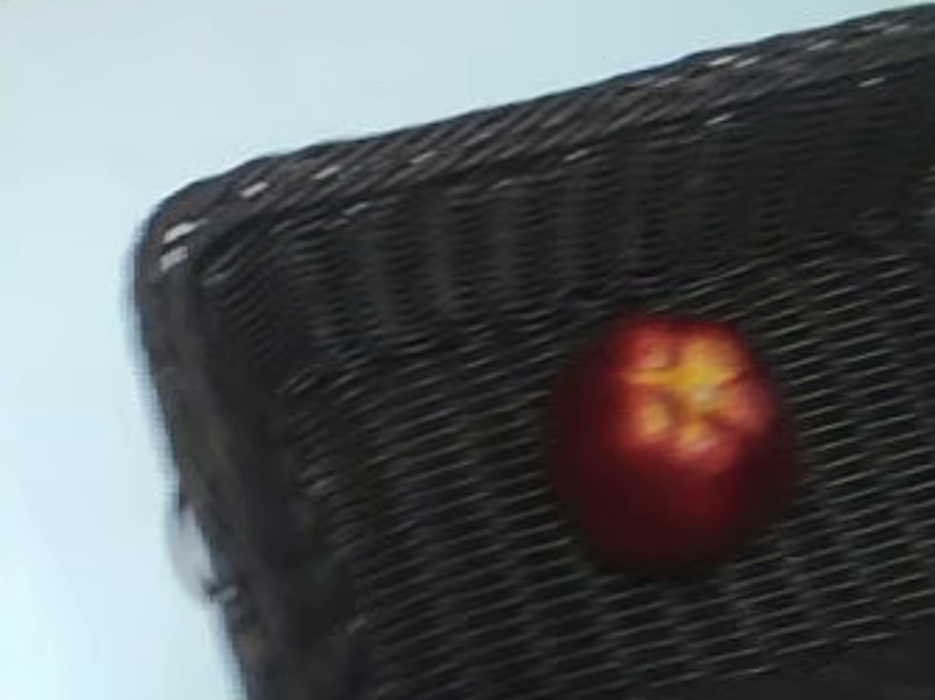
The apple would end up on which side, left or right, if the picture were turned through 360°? right
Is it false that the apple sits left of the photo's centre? yes
